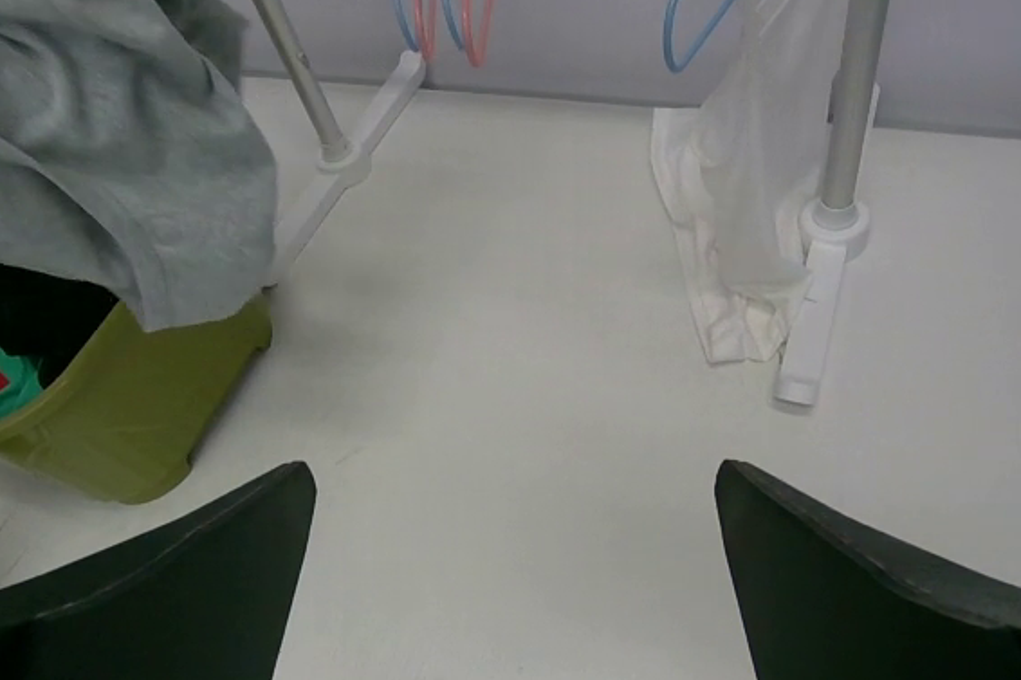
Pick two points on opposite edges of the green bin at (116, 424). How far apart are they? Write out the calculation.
Physical size ≈ 22.8 cm
Edge pixels: (33, 469), (269, 317)
Size in the image = √((269 - 33)² + (469 - 317)²) = 281 px
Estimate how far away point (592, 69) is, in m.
0.775
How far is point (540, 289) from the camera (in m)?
0.645
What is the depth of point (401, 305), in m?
0.667
